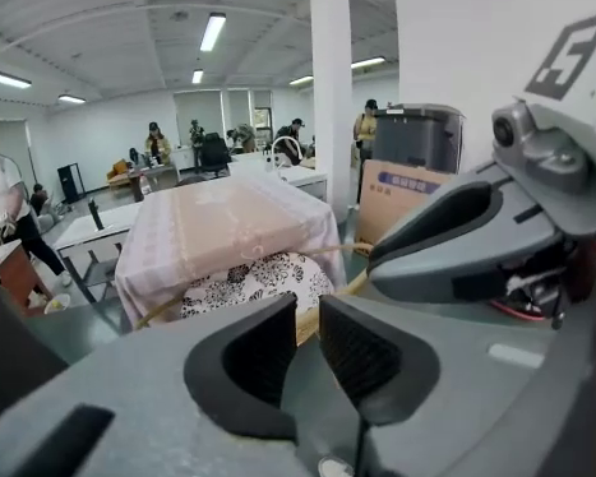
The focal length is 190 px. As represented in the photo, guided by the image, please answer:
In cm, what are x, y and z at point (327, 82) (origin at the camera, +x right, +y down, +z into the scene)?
(21.3, -115.8, 113.4)

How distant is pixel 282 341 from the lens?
0.09 m

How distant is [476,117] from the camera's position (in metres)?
0.99

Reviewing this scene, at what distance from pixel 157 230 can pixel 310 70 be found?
17.751 ft

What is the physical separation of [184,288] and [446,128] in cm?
145.7

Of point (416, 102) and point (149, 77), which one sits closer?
point (416, 102)

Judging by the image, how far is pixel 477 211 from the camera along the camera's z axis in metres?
0.10

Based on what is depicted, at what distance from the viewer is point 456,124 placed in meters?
0.85

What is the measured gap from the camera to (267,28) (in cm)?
191.6

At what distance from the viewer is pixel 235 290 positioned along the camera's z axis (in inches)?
22.65

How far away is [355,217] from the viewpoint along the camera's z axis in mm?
1867

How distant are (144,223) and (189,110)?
5.52m

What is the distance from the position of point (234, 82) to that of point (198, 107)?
122.4 centimetres

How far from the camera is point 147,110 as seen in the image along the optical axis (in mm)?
3587

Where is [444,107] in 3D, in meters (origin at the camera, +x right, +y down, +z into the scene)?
(0.917, -0.774, 0.827)

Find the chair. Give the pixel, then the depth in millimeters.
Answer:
(244, 282), 601 millimeters

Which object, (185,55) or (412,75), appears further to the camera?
(185,55)

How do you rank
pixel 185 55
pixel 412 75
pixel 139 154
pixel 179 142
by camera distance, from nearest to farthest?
pixel 412 75 < pixel 185 55 < pixel 139 154 < pixel 179 142
